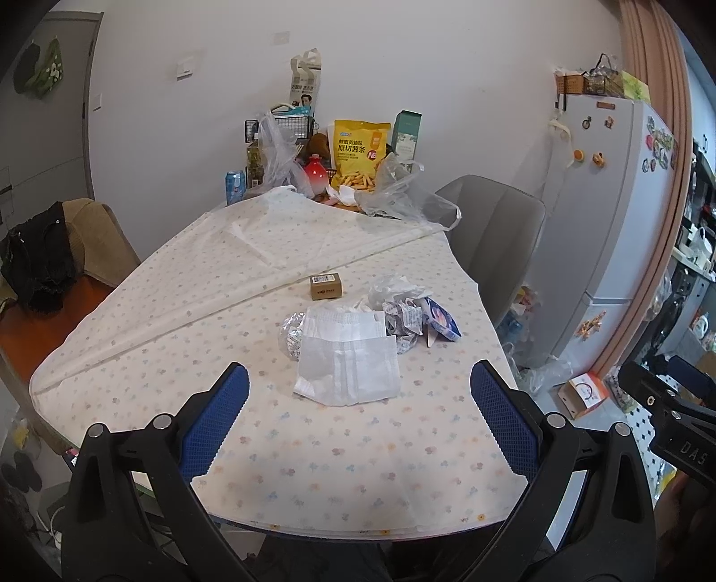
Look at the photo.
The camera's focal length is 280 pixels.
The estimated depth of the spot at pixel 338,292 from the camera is 420mm.
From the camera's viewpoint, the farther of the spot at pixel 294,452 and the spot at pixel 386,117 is the spot at pixel 386,117.
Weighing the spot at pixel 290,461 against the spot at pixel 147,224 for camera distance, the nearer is the spot at pixel 290,461.
